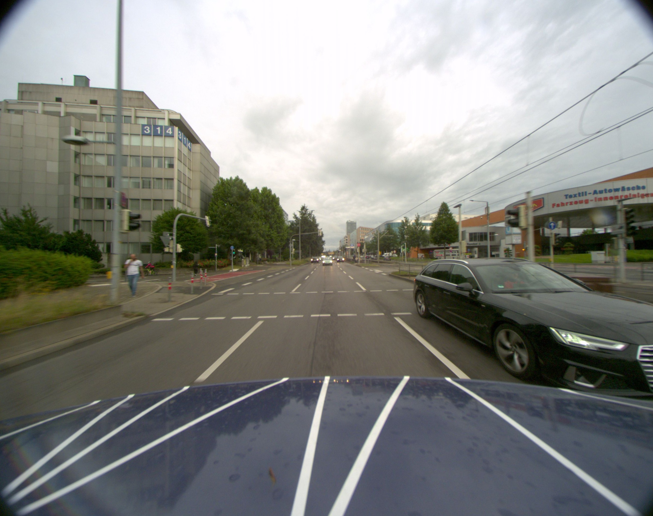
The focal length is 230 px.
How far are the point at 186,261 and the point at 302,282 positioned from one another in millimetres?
24151

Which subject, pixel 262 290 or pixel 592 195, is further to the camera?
pixel 592 195

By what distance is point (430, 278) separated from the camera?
6.49m

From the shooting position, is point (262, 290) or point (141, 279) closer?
point (141, 279)

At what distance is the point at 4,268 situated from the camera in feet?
30.0

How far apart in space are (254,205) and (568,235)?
316ft

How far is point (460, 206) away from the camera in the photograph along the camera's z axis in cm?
1199

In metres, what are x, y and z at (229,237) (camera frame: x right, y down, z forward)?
(-17.67, -3.73, 42.92)

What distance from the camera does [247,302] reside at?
9121 mm

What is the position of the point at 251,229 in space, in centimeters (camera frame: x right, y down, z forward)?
(-1164, -440, 3629)

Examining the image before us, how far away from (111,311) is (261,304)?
13.4ft

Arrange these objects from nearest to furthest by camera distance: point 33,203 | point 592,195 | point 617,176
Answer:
point 33,203 → point 592,195 → point 617,176

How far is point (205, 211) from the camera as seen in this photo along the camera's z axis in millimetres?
43324

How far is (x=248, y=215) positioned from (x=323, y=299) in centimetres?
3312

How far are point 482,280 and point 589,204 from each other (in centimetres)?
6772

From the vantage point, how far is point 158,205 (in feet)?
119

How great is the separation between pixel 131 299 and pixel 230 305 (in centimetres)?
400

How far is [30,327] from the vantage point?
447cm

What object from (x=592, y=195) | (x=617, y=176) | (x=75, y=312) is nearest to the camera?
(x=75, y=312)

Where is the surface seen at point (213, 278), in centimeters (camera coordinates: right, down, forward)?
(-1034, 187, 2157)

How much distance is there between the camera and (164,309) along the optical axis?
315 inches

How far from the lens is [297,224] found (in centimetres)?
5705
